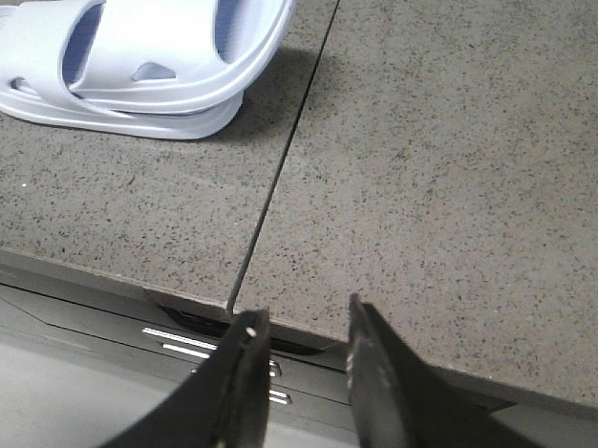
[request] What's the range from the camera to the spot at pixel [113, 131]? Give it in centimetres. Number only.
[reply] 36.2
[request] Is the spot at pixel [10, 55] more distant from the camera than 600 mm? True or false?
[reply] False.
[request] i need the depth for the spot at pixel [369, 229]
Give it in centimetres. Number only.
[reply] 32.1
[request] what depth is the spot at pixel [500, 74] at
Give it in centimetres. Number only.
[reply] 38.6
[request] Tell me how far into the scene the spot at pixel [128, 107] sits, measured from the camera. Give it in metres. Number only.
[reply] 0.331
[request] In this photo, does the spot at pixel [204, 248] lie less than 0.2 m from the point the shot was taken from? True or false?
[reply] False.
